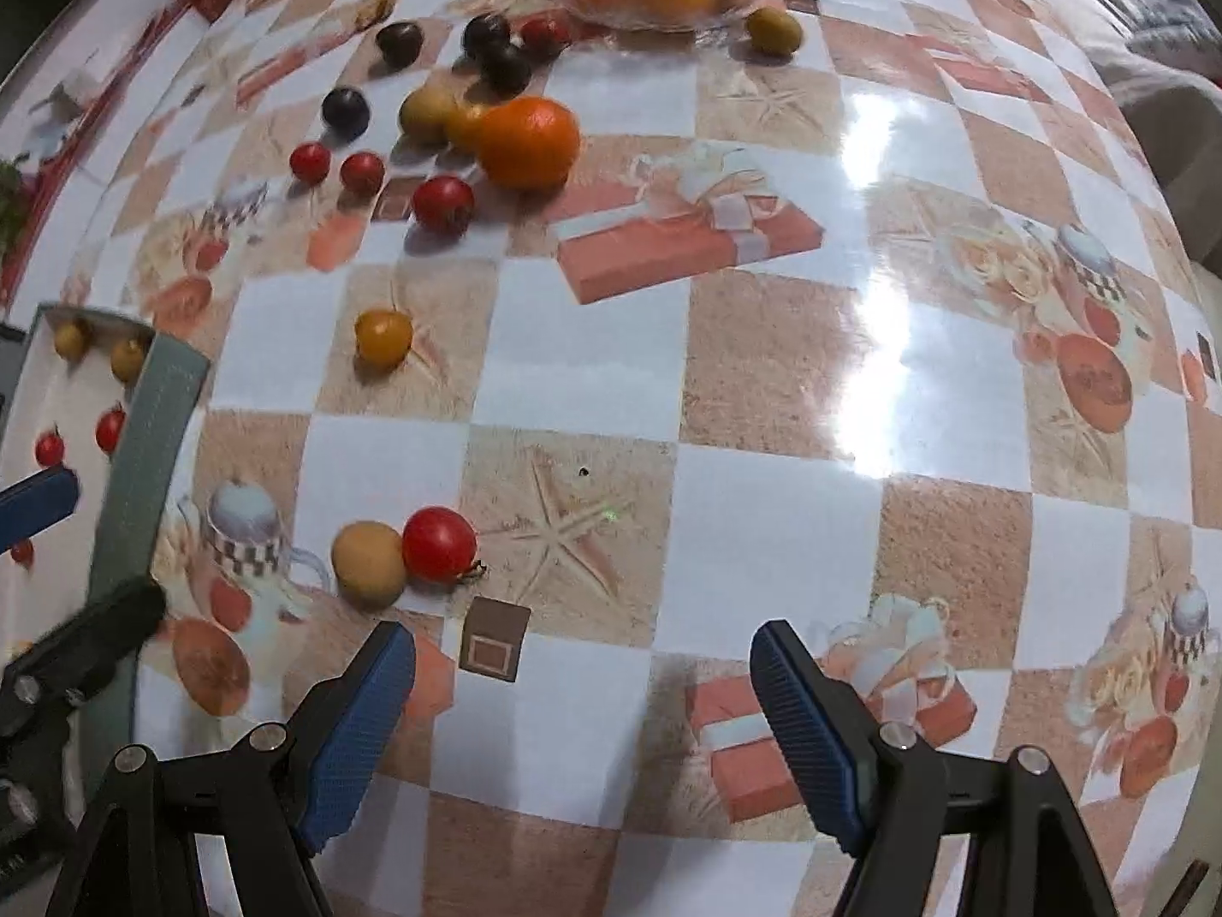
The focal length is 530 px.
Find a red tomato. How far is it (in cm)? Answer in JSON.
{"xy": [439, 539], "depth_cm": 14.7}
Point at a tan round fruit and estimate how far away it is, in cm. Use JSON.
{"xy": [368, 550], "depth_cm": 14.8}
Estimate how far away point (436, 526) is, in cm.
14.8
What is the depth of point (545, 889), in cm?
14.5
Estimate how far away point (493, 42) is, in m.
0.168
